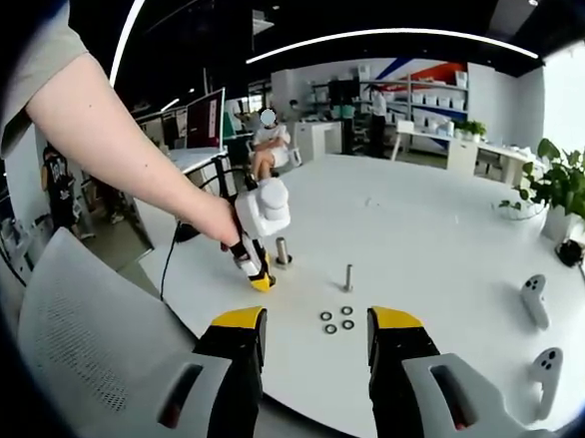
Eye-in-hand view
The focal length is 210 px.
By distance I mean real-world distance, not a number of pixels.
direct distance pixel x=452, y=159–pixel x=257, y=38	4940 mm
camera range to pixel x=301, y=244	474 mm
pixel x=296, y=108 or pixel x=203, y=123 farther away	Pixel x=296, y=108
pixel x=396, y=262 camera distance	380 mm
pixel x=257, y=38 distance to camera	3672 mm
pixel x=452, y=159 distance to camera	2094 mm
range to pixel x=300, y=217	587 mm
